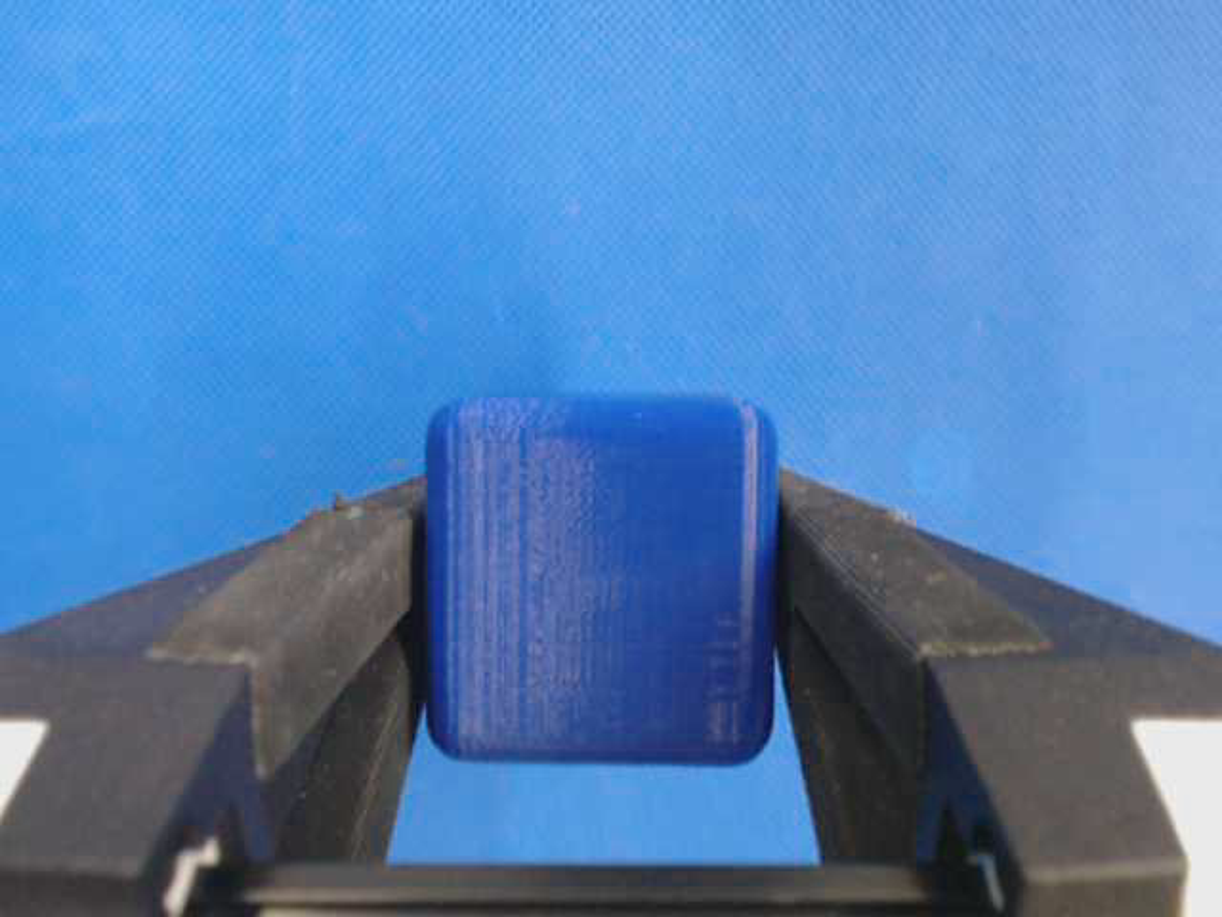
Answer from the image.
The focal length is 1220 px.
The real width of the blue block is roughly 1.4 inches.
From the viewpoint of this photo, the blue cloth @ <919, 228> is 8.1 inches away.
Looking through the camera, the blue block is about 5.1 inches away.
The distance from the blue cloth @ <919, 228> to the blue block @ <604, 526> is 4.2 inches.
